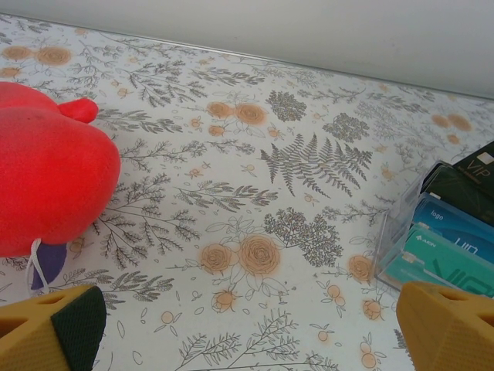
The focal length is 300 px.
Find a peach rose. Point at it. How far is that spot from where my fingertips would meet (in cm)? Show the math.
Where the fingertips would meet: at (249, 298), depth ≈ 9.3 cm
Peach rose: at (259, 254), depth ≈ 29.1 cm
Ahead = object depth - fingertip depth = 29.1 - 9.3 = 19.8 cm
Right of the fingertips ≈ 1.3 cm
Down from the fingertips ≈ 3.1 cm
Distance = √(ahead² + right² + down²) = √(19.8² + 1.3² + 3.1²) = 20.1 cm
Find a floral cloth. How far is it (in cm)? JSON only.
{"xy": [227, 253], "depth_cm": 28.6}
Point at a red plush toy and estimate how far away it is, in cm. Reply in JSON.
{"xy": [60, 162], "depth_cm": 19.7}
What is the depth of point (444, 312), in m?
0.07
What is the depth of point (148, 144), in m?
0.34
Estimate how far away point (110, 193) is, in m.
0.23
